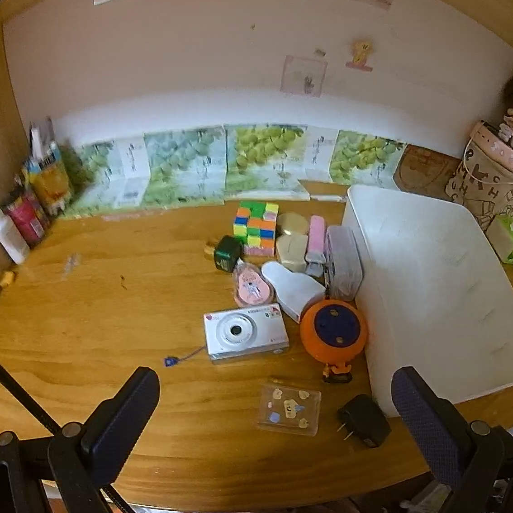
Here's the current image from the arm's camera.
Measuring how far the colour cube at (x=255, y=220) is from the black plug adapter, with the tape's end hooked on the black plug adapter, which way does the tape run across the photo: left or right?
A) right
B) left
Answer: B)
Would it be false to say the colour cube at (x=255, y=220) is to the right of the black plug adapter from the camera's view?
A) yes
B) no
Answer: A)
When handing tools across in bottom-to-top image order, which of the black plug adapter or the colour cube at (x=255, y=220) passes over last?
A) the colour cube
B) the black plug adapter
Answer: A)
